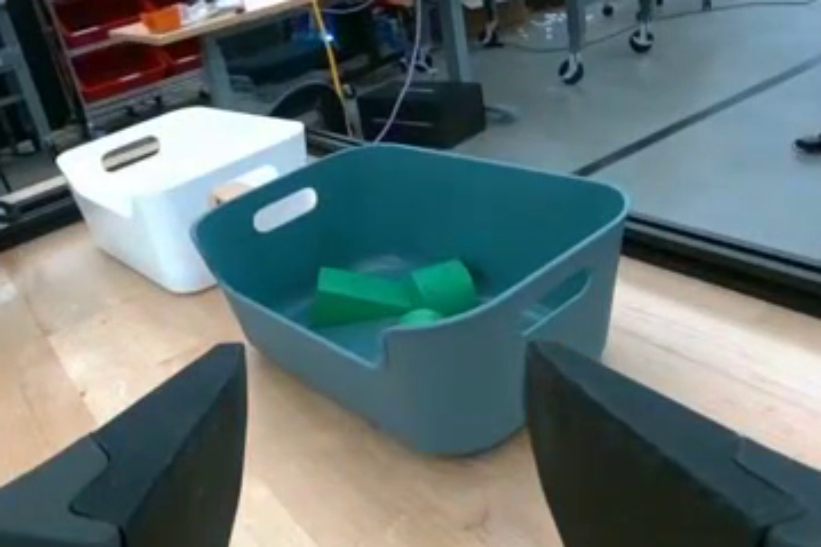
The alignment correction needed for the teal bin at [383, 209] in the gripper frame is 32 millimetres to the right and 87 millimetres down.
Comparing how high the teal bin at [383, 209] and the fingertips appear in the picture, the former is higher.
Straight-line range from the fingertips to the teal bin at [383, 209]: 355 millimetres.
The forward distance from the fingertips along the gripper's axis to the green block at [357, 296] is 285 millimetres.
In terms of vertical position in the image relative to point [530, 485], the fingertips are further up.
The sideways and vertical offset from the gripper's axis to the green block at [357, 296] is 14 millimetres to the right and 119 millimetres down.
